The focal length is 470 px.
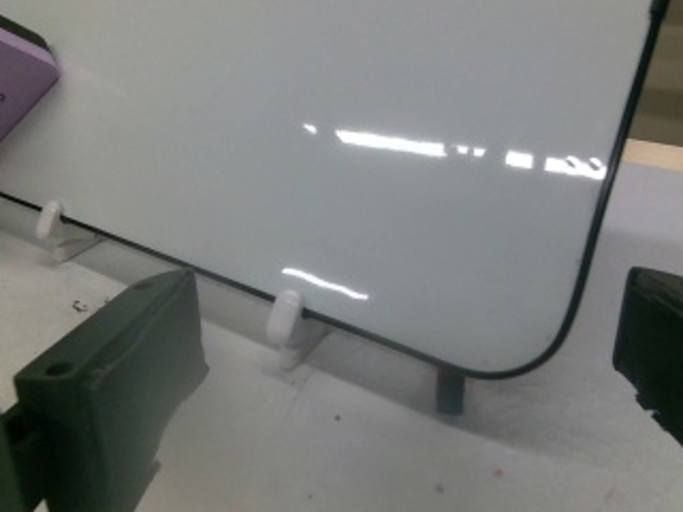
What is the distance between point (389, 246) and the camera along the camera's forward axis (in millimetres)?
181

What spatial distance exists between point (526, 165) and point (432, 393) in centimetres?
9.7

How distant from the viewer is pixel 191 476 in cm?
16.9

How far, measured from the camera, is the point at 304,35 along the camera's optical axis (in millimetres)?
210

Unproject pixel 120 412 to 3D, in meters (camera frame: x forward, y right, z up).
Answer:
(0.067, -0.031, -0.022)

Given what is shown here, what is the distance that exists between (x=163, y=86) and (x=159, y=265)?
9.8 cm

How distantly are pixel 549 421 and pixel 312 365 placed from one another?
0.099 meters

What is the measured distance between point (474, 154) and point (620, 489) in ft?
0.417

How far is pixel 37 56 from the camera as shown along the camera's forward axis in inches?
10.64

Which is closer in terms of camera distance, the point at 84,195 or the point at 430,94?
the point at 430,94

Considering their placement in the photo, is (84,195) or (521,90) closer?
(521,90)

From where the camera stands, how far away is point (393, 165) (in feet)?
0.602

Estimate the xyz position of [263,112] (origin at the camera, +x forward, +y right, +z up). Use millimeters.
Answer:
(214, -35, 66)

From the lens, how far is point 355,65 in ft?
0.643

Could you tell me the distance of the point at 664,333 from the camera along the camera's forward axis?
7.9cm

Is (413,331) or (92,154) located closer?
(413,331)

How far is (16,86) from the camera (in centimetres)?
27.7
